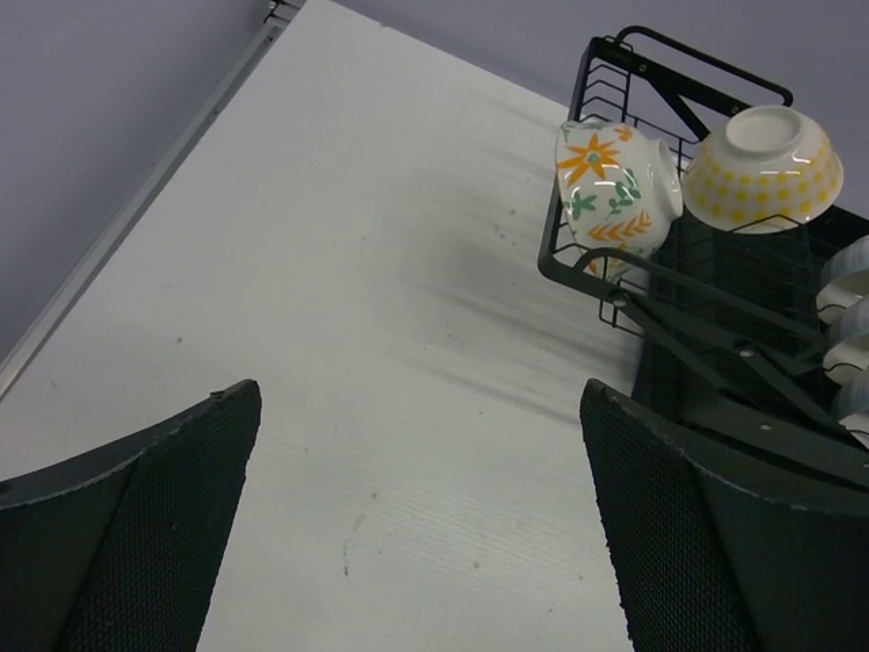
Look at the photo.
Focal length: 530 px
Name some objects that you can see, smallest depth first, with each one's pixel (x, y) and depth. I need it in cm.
- white floral bowl: [619, 188], 32.3 cm
- black metal dish rack: [735, 345], 34.7 cm
- yellow checkered bowl: [770, 169], 39.8 cm

